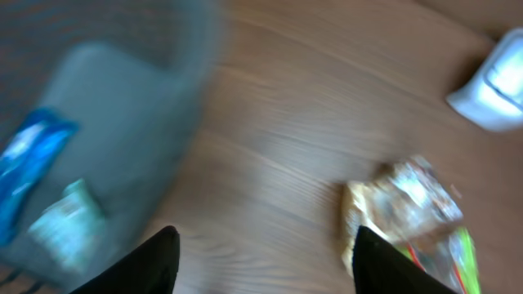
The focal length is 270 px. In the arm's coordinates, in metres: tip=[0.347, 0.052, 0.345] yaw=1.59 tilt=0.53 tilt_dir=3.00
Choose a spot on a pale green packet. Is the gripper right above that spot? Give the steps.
Pale green packet: at (68, 229)
Where the gripper would land: (242, 181)
Offset right in the image ≈ -0.266 m
Offset up in the image ≈ -0.074 m
Image right, in the arm's axes = (cos(yaw), sin(yaw)) = (cos(1.59), sin(1.59)) = (-0.019, 1.000)
Image up, in the arm's axes = (-sin(yaw), cos(yaw)) = (-1.000, -0.019)
Move = offset right · image right + offset up · image up = -0.266 · (-0.019, 1.000) + (-0.074) · (-1.000, -0.019) = (0.079, -0.265) m
Goal = tip + move = (0.347, 0.052) + (0.079, -0.265) = (0.426, -0.213) m
Length of the move = √(0.079² + (-0.265)²) = 0.277 m
Lined up (within 0.02 m)? 0.277 ≥ 0.02, so no
